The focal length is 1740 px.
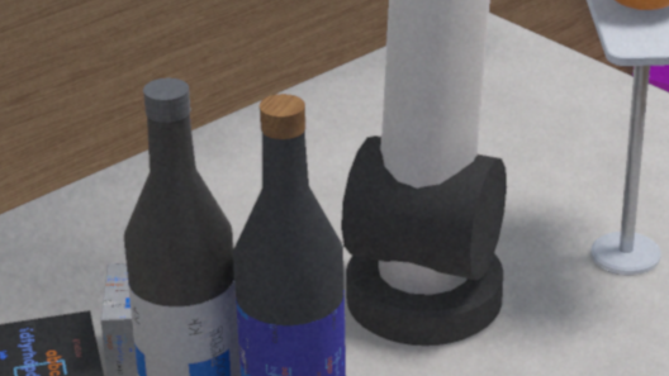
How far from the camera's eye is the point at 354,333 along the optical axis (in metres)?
1.430

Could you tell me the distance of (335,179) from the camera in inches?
64.42

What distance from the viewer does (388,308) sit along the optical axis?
4.601 ft

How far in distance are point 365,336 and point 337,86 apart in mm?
427

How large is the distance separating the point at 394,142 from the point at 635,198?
240 millimetres

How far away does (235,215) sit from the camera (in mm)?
1586

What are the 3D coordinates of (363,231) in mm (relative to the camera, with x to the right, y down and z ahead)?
(23, 34, 1388)

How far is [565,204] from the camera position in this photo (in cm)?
159.1

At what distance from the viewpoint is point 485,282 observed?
142.7 cm

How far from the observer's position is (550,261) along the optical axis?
151.3cm

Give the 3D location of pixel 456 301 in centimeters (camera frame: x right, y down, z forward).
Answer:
(9.9, 9.2, 140.5)

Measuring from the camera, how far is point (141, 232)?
119.8 cm

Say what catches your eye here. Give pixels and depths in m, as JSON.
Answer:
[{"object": "bottle", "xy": [292, 303], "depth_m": 1.180}]
